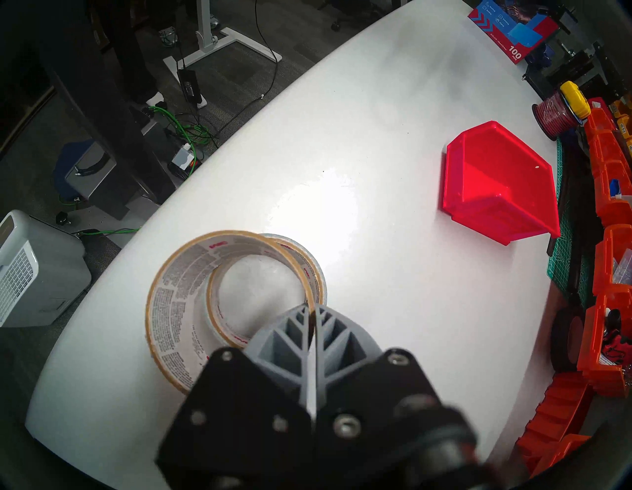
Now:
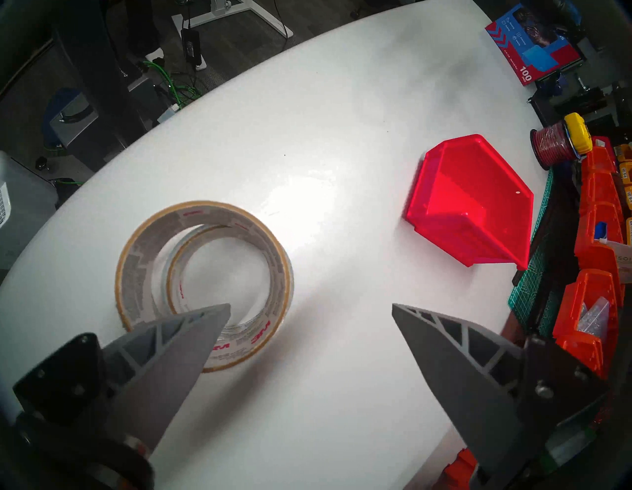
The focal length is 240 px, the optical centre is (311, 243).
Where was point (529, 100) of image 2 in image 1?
[524, 77]
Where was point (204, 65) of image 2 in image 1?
[204, 103]
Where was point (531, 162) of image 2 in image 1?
[539, 135]
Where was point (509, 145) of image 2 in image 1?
[516, 124]
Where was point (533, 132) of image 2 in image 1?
[535, 106]
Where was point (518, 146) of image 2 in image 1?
[524, 123]
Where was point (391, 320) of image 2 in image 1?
[446, 308]
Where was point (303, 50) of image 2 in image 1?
[315, 72]
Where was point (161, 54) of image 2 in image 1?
[161, 98]
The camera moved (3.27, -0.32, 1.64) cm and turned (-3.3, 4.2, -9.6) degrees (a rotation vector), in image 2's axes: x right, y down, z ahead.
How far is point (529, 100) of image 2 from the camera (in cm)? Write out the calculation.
In image 1: (524, 77)
Lens distortion: too large to triangulate
Depth by eye ≈ 46.3 cm
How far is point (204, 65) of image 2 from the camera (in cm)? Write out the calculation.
In image 1: (204, 103)
Lens distortion: too large to triangulate
Depth by eye ≈ 106.0 cm
